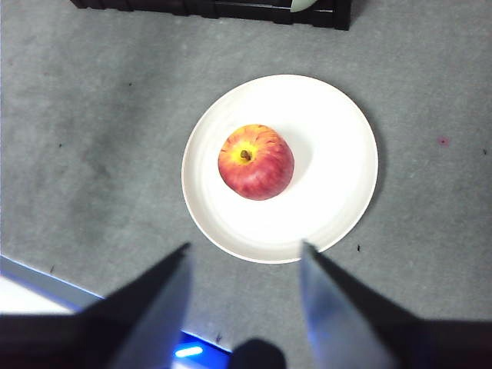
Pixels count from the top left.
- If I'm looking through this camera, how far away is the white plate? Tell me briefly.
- That's 36.7 cm.
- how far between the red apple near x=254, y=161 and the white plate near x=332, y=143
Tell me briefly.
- Just about 10.0 cm.
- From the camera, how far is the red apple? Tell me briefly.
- 31.5 cm or so.
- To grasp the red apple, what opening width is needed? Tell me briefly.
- Just about 7.2 cm.
